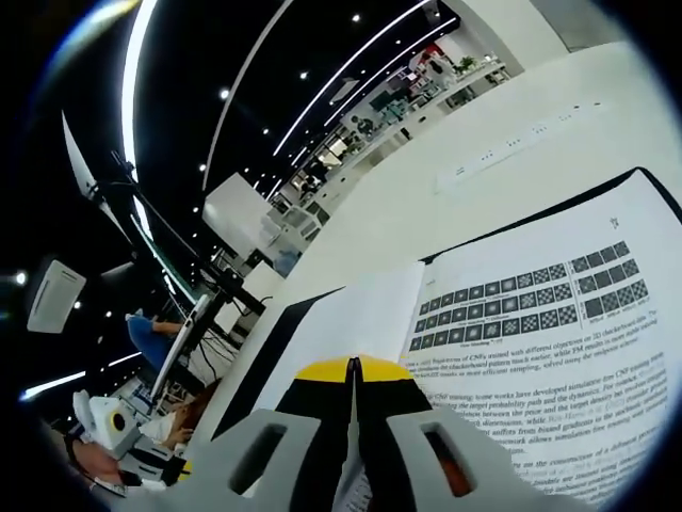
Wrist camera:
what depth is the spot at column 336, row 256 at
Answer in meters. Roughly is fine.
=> around 0.39 m
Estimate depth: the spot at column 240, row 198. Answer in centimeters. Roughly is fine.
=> around 427 cm
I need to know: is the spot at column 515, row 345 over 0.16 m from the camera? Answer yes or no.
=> no
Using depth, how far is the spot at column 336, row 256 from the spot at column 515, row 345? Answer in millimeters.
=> around 331 mm
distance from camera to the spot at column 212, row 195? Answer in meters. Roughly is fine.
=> around 3.97 m
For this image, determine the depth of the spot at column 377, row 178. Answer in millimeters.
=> around 646 mm
